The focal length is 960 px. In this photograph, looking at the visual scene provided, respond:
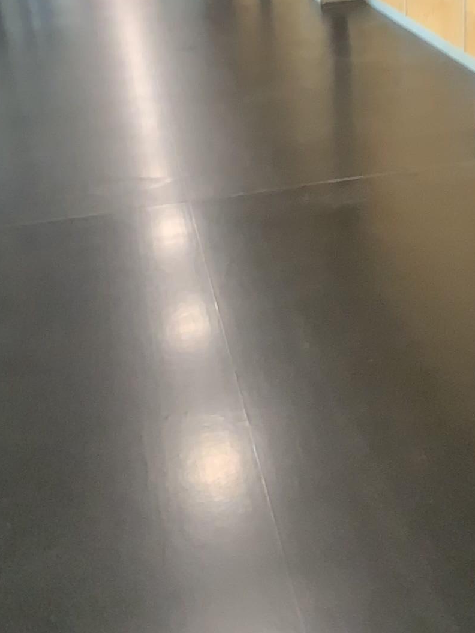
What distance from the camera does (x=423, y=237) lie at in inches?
139

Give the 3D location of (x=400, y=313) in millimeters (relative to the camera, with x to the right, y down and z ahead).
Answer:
(515, -8, 3029)

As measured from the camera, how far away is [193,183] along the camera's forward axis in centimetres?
420

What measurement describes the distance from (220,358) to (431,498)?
86cm

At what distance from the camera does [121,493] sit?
2410 millimetres

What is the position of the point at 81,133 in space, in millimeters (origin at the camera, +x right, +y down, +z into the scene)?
(-803, -936, 4918)

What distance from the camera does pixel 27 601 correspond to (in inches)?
83.8

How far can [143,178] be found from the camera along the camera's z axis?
430 cm

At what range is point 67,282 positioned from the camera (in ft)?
11.3

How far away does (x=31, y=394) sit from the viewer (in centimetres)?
284

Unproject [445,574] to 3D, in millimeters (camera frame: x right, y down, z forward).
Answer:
(438, 539, 2059)

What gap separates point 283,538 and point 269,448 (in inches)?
12.9

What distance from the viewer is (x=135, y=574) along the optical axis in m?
2.16

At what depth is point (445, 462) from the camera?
7.80ft
